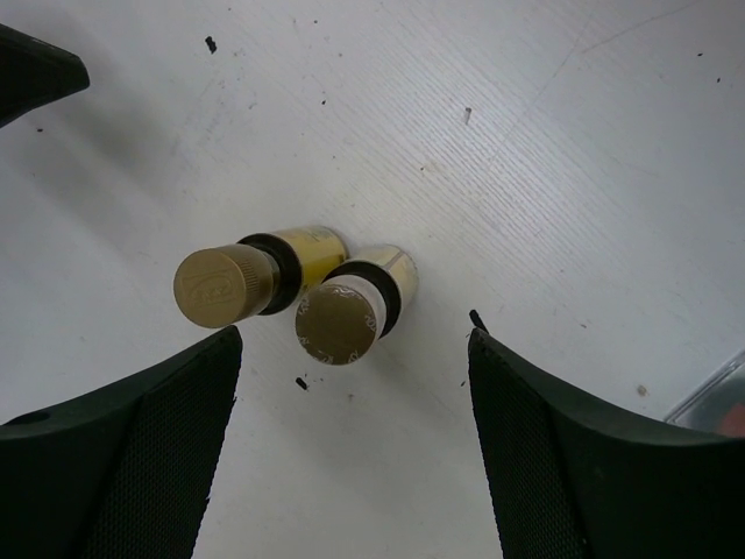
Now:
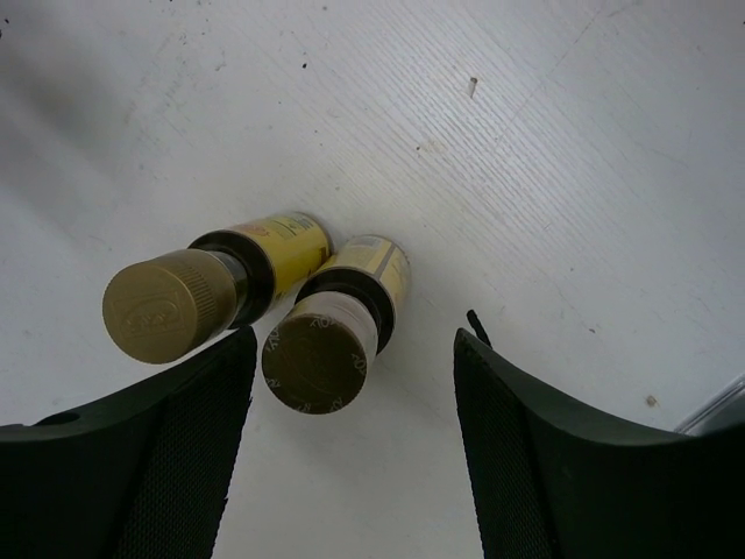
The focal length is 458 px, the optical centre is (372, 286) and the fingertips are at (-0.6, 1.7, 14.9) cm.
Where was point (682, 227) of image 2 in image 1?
[659, 231]
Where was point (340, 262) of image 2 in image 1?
[356, 259]
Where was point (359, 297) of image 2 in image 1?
[372, 282]
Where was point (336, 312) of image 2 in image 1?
[354, 285]
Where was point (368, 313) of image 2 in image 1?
[379, 293]
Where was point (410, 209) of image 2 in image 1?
[416, 221]
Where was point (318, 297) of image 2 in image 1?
[339, 277]
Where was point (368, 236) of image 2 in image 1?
[380, 245]
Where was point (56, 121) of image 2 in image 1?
[113, 154]
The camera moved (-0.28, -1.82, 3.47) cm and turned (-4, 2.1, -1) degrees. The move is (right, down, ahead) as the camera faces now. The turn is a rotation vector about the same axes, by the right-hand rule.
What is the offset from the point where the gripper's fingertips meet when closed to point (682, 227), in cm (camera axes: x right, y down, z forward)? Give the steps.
Same point in image 1: (659, 231)
Lens distortion: small
With the camera's turn undone = (659, 231) rotated by (4, -2.1, 1) degrees = (640, 205)
Parallax in x = 640 - 682 = -42 px
Pixels from centre = 640 - 372 = 268 px
Depth = (focal length × move right - pixels from centre × move ahead) / parallax = (458 × (-0.28) - 268 × 3.47) / (-42) = (-128.24 - 929.96) / (-42) = -1058.2 / (-42) = 25.2 cm
Right of the camera ≈ 17.3 cm
Down from the camera ≈ -3.3 cm
From the fingertips = (right, down, depth) - fingertips = (17.3, -3.3, 25.2) - (-0.6, 1.7, 14.9) = (17.9, -5.0, 10.3) cm
If I closed now, would that point be between the fingertips? no
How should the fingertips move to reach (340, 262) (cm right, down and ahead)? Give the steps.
Same point in image 1: (356, 259)
Lens distortion: small
With the camera's turn undone = (356, 259) rotated by (4, -2.1, 1) degrees = (340, 226)
Parallax in y = 226 - 262 = -36 px
Pixels from centre = 226 - 286 = -60 px
Depth = (focal length × move down - pixels from centre × move ahead) / parallax = (458 × (-1.82) - (-60) × 3.47) / (-36) = (-833.56 - (-208.2)) / (-36) = -625.36 / (-36) = 17.4 cm
Right of the camera = (x - centre x) × depth / focal length = (340 - 372) × 17.4 / 458 = -1.2 cm
Down from the camera = (y - centre y) × depth / focal length = (262 - 286) × 17.4 / 458 = -0.9 cm
From the fingertips = (right, down, depth) - fingertips = (-1.2, -0.9, 17.4) - (-0.6, 1.7, 14.9) = (-0.6, -2.6, 2.5) cm
If I closed now, would that point be between the fingertips? no
